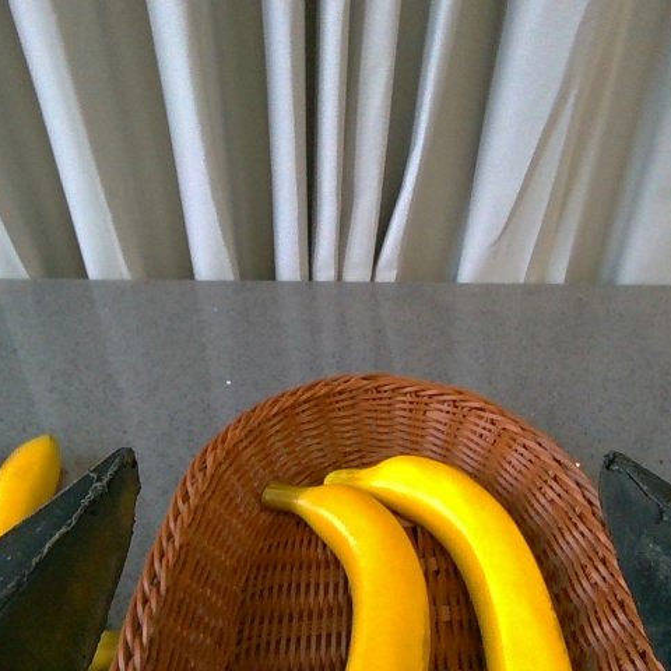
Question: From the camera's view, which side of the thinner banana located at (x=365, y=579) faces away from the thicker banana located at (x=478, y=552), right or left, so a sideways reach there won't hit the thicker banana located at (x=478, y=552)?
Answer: left

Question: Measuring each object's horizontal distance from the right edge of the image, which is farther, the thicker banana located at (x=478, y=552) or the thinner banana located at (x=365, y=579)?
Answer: the thinner banana

